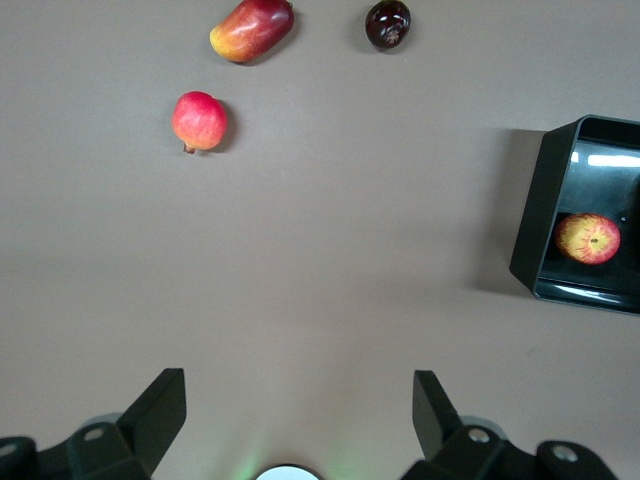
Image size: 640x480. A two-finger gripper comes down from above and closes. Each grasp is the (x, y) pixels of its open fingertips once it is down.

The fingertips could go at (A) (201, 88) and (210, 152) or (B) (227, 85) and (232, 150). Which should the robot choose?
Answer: A

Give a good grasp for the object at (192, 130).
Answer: [[198, 88], [203, 152]]

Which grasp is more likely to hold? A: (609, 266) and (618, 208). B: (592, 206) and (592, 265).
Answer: B

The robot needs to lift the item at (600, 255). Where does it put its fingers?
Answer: [[569, 265], [594, 206]]

